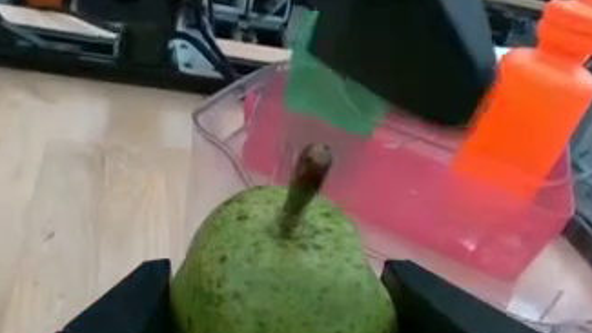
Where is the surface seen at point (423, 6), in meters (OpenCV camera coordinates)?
(0.019, -0.025, 0.094)

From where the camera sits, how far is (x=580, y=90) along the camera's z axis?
1.531ft

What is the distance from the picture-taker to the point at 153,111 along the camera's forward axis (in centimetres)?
53.8

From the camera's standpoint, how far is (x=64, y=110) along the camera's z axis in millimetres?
495

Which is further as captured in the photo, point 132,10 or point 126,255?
point 126,255

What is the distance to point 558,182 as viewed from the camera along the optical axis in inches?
18.97

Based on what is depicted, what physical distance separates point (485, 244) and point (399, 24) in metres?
0.371

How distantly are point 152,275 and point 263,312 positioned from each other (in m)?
0.025

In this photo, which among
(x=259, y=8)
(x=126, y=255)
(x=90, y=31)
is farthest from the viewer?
(x=259, y=8)

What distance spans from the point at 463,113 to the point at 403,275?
0.095ft

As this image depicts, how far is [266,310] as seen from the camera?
7.6cm

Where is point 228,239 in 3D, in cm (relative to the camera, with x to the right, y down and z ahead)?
(-0.9, 1.0, 7.9)

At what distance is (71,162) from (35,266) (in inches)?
4.77

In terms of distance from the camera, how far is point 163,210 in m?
0.409

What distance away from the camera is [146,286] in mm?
87

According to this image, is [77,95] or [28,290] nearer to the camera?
[28,290]

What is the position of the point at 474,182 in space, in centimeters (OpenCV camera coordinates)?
(12.4, 1.2, 43.0)

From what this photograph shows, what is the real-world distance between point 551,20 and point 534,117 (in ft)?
0.237

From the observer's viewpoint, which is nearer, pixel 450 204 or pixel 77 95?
pixel 450 204

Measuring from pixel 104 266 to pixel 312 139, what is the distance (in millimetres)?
195

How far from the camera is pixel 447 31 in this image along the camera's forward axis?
0.088 meters

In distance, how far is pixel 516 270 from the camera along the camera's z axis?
446 mm

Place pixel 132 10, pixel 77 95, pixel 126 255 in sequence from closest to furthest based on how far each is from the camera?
pixel 132 10, pixel 126 255, pixel 77 95
